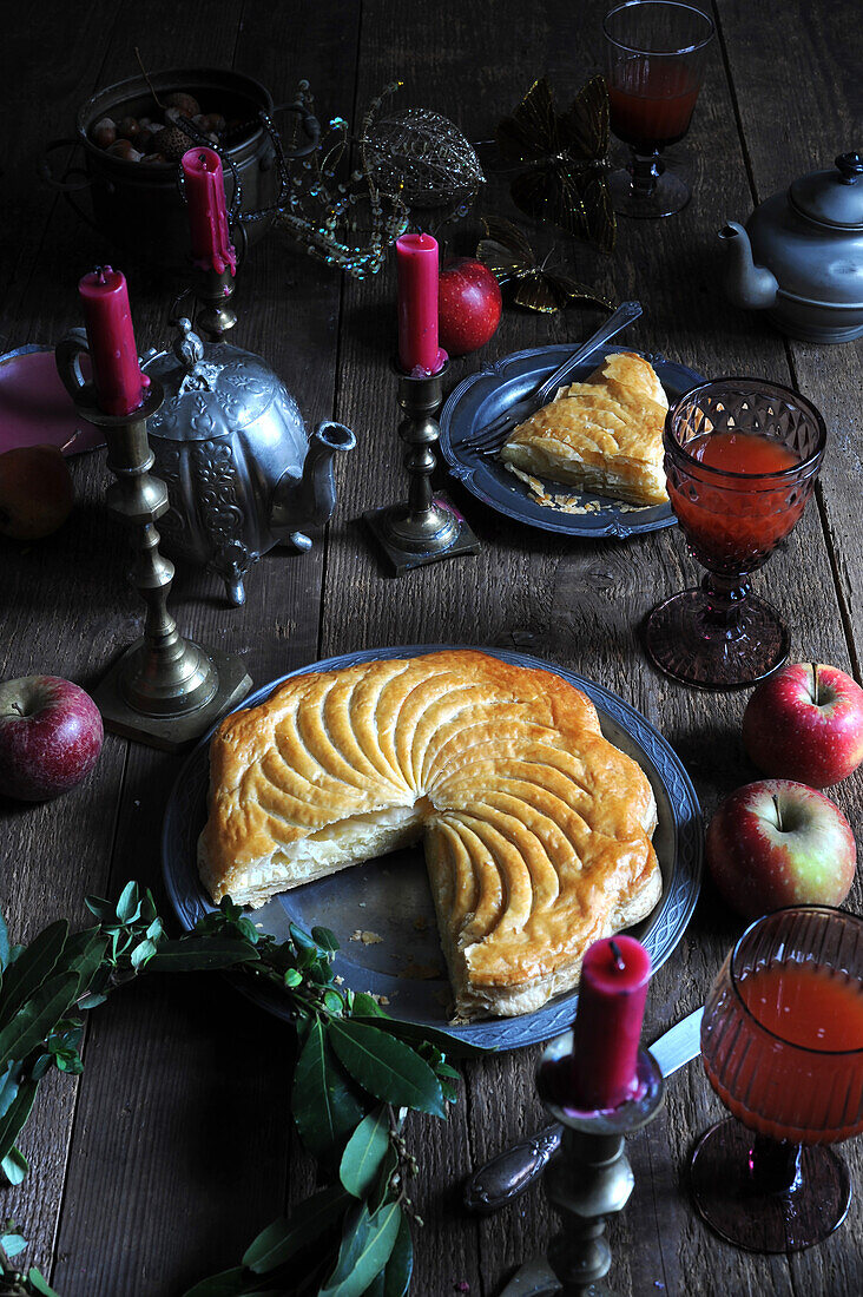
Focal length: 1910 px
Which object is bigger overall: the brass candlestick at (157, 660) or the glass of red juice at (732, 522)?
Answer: the brass candlestick
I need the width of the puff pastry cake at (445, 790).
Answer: 8.8in
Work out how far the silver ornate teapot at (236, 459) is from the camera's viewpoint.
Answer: 39.7in
